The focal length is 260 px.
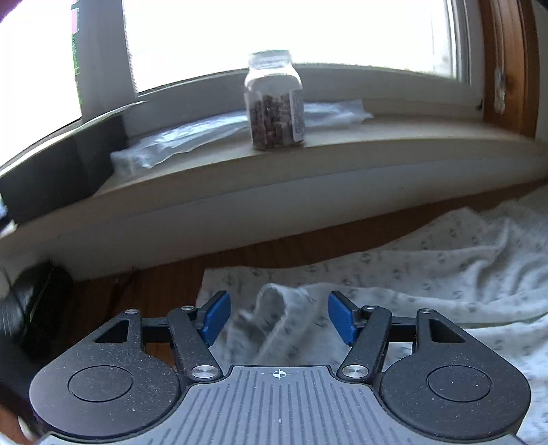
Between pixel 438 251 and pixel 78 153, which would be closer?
pixel 78 153

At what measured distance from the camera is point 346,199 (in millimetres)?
276

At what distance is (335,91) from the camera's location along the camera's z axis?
30.8 centimetres

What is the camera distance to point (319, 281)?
22.5 centimetres

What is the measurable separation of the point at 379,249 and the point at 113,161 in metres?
0.27

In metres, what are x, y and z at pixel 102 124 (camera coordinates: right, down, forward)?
(-0.179, -0.109, 0.199)

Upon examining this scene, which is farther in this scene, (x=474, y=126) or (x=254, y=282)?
(x=474, y=126)

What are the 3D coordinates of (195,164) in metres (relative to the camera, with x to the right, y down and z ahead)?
(-0.067, -0.054, 0.194)

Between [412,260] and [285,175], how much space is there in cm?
14.6

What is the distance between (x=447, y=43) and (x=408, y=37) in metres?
0.12

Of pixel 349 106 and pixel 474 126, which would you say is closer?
pixel 349 106

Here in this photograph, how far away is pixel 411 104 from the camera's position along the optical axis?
13.42 inches

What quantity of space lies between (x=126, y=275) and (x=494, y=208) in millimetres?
505

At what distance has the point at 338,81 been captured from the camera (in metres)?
0.30

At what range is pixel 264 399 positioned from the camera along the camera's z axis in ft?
0.17

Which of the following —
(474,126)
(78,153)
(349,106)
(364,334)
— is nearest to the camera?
(364,334)

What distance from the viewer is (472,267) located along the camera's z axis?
20.7 cm

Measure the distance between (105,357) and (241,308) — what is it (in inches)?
5.58

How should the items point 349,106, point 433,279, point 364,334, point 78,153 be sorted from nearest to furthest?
point 364,334
point 78,153
point 433,279
point 349,106

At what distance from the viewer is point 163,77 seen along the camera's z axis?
25.8cm

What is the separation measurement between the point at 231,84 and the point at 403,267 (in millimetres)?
278

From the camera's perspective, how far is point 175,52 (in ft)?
0.80

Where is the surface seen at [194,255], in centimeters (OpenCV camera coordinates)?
(-9.1, 2.5, 26.5)
